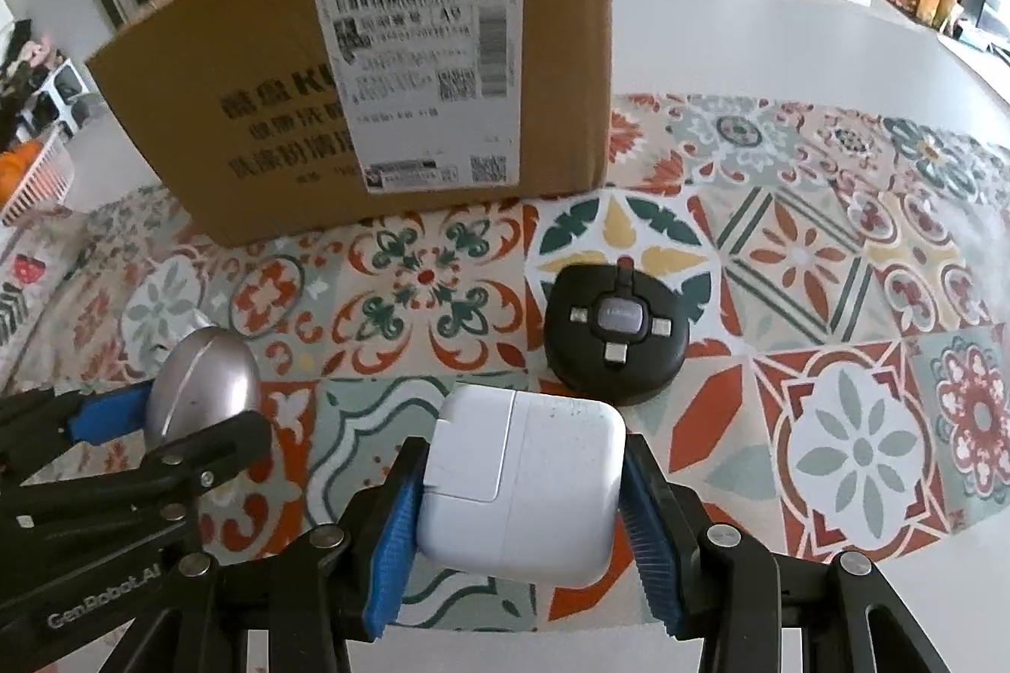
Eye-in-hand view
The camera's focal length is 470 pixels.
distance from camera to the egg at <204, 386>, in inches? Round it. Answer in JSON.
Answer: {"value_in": 5}
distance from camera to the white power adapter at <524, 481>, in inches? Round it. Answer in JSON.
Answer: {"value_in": 4}
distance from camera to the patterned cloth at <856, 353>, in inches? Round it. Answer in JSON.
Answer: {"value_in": 7}
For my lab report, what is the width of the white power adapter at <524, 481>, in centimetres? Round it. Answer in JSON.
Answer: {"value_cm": 4}
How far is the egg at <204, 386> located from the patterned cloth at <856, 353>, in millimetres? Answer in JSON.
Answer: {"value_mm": 263}
